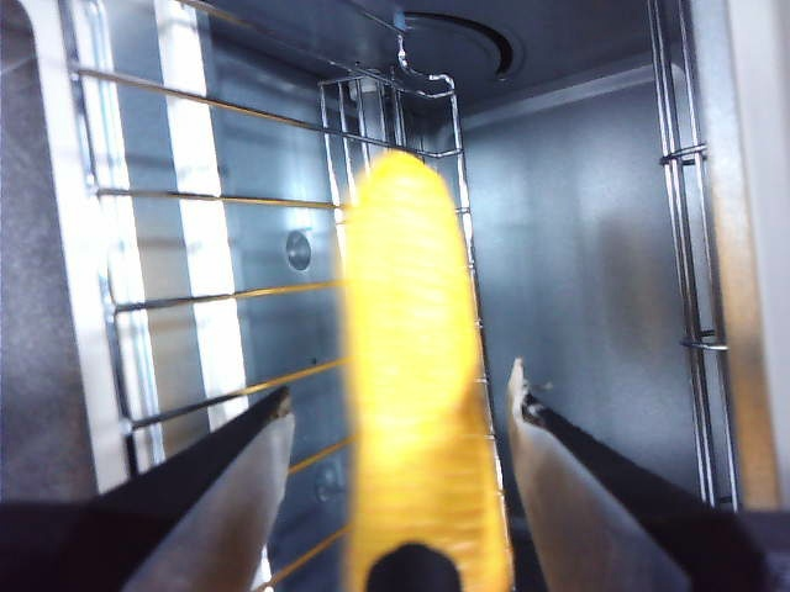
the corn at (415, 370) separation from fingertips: 0.034 m.
